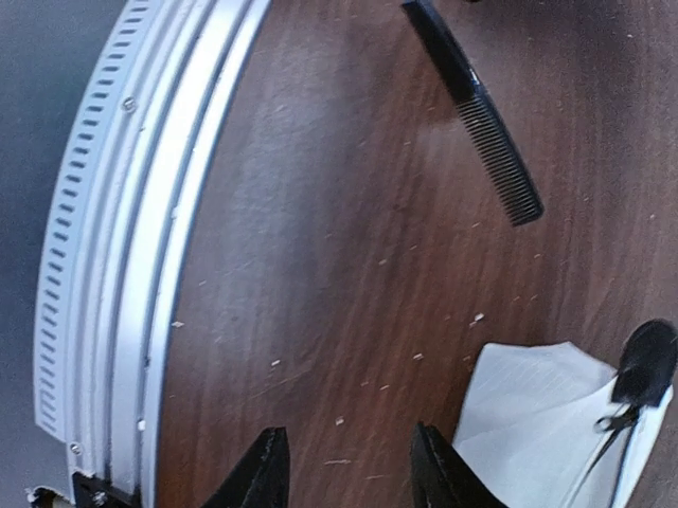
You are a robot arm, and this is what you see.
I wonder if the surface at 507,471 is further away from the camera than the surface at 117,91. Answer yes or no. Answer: no
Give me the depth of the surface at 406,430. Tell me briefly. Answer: Maybe 209 mm.
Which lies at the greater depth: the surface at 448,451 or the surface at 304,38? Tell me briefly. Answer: Looks like the surface at 304,38.
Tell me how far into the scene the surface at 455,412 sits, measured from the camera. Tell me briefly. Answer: 208 mm, roughly.
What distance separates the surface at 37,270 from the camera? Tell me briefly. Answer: Estimated at 211 mm.
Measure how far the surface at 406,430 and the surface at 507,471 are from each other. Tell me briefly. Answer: Close to 88 mm.
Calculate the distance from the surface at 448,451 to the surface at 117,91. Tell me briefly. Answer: Around 288 mm, point to point.
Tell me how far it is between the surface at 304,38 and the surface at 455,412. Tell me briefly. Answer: It's about 265 mm.
